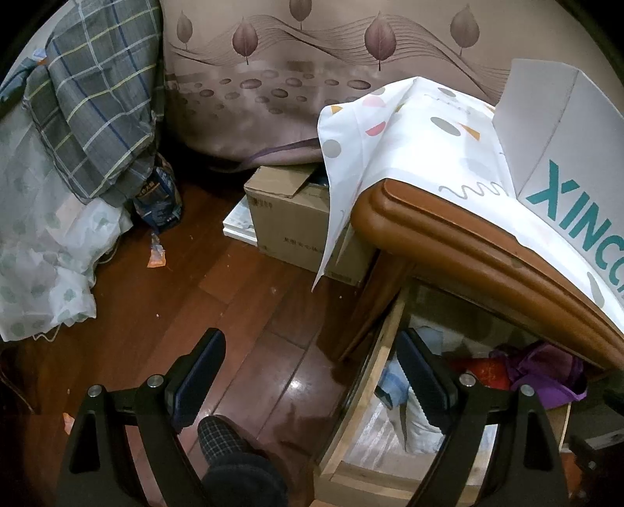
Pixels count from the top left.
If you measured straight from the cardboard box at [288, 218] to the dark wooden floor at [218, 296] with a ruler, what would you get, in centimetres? 28.5 centimetres
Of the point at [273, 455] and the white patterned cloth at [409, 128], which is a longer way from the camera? The point at [273, 455]
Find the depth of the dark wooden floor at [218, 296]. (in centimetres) 59.7 centimetres
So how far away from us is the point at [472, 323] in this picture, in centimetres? 29.3 centimetres
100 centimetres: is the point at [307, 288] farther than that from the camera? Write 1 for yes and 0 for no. 0
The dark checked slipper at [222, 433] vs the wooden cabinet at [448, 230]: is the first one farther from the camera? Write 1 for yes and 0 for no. 1
